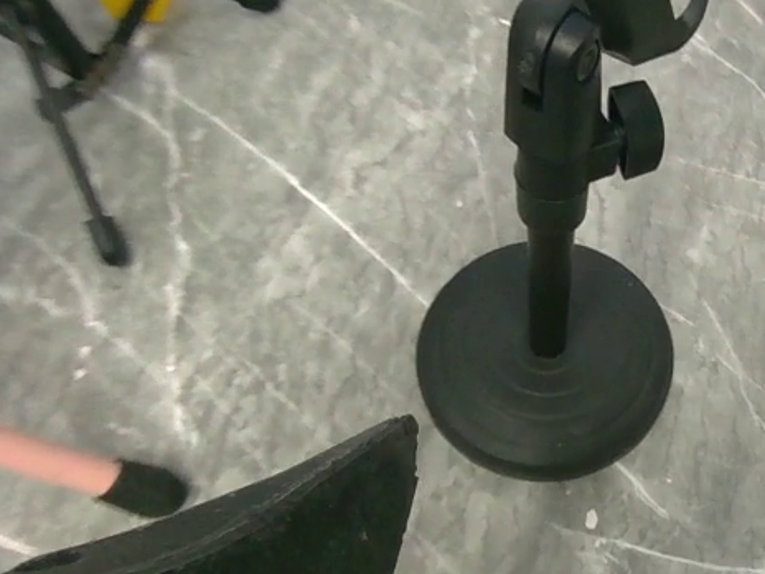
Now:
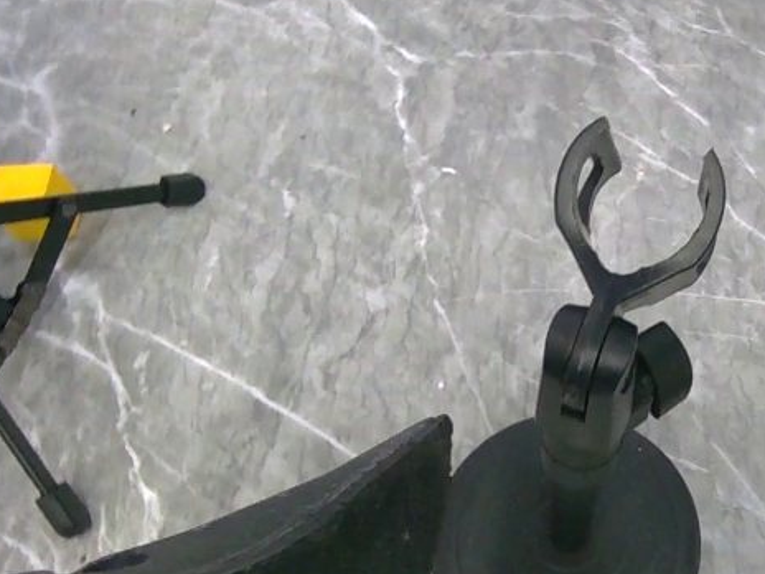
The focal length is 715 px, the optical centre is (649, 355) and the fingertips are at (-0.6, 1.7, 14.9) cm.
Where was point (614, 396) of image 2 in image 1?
[571, 89]
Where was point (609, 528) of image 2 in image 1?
[585, 344]
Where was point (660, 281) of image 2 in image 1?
out of view
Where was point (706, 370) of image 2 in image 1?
[712, 237]
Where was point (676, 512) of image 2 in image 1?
[653, 348]
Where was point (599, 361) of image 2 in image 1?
[554, 40]
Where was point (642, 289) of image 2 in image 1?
out of view
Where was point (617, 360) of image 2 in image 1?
[570, 44]
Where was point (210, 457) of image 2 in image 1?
[241, 226]
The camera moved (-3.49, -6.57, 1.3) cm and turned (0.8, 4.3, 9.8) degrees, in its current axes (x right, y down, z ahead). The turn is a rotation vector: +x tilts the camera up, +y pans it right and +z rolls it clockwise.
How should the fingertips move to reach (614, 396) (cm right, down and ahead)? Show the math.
Same point in image 1: (571, 89)
Lens distortion: small
With the camera's turn undone = (571, 89) rotated by (-0.8, -4.3, -9.8) degrees = (473, 119)
Shift in y = 119 - 396 = -277 px
Pixels from centre = 119 - 355 = -236 px
Depth = (focal length * move down - pixels from centre * move ahead) / shift = (715 * (-6.57) - (-236) * 1.3) / (-277) = (-4697.55 - (-306.8)) / (-277) = -4390.75 / (-277) = 15.9 cm
Right of the camera = (x - centre x) * depth / focal length = (614 - 649) * 15.9 / 715 = -0.8 cm
Down from the camera = (y - centre y) * depth / focal length = (396 - 355) * 15.9 / 715 = 0.9 cm
From the fingertips = (right, down, depth) - fingertips = (-0.8, 0.9, 15.9) - (-0.6, 1.7, 14.9) = (-0.2, -0.8, 1.0) cm
Would closing now pinch that exact spot? maybe
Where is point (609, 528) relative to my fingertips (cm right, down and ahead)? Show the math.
Same point in image 1: (585, 344)
Lens distortion: small
With the camera's turn undone = (585, 344) rotated by (-0.8, -4.3, -9.8) degrees = (531, 370)
Shift in y = 370 - 528 = -158 px
Pixels from centre = 370 - 355 = 15 px
Depth = (focal length * move down - pixels from centre * move ahead) / shift = (715 * (-6.57) - 15 * 1.3) / (-158) = (-4697.55 - 19.5) / (-158) = -4717.05 / (-158) = 29.9 cm
Right of the camera = (x - centre x) * depth / focal length = (609 - 649) * 29.9 / 715 = -1.7 cm
Down from the camera = (y - centre y) * depth / focal length = (528 - 355) * 29.9 / 715 = 7.2 cm
From the fingertips = (right, down, depth) - fingertips = (-1.7, 7.2, 29.9) - (-0.6, 1.7, 14.9) = (-1.1, 5.5, 15.0) cm
Would closing now pinch that exact spot? no
